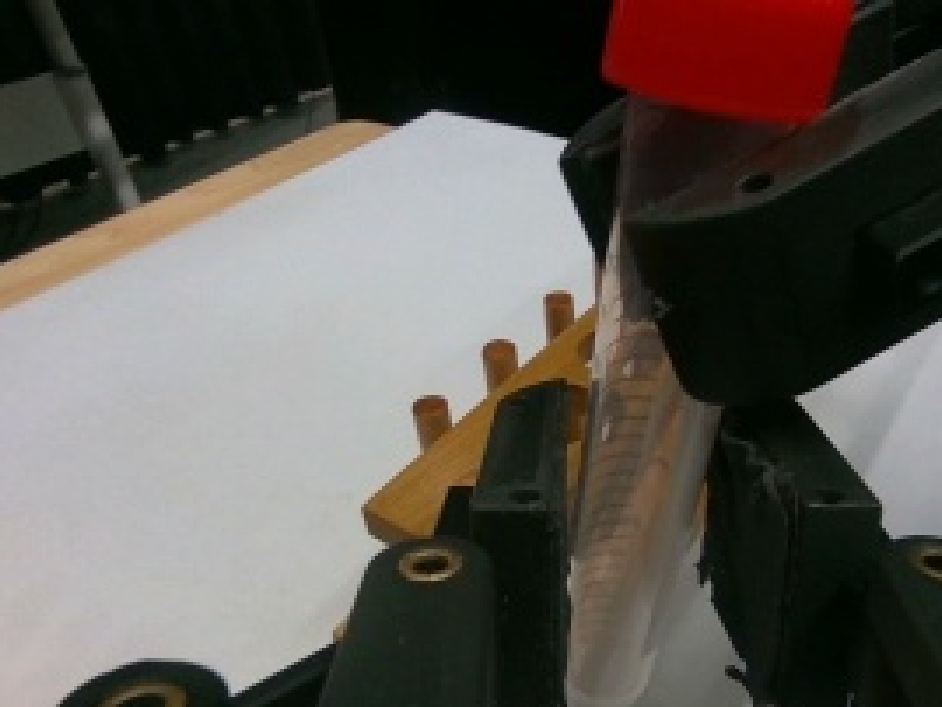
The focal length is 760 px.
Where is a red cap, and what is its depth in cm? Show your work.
Location: (723, 57)
Opposite edges: (604, 61), (838, 61)
Size in pixels = 838 - 604 = 234 px
True size ≈ 1.9 cm
Distance = focal length * true size / size in pixels = 760 * 1.9 / 234 = 6.2 cm
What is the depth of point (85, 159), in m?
1.914
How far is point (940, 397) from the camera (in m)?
0.314
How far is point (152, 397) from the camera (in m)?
0.324
